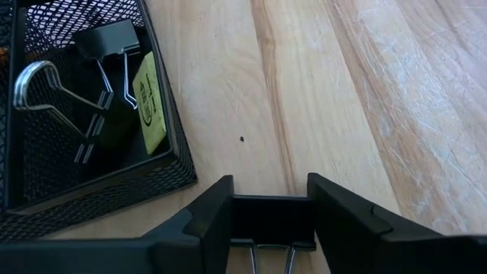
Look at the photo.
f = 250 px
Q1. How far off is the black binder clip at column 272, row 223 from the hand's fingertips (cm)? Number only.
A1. 1.9

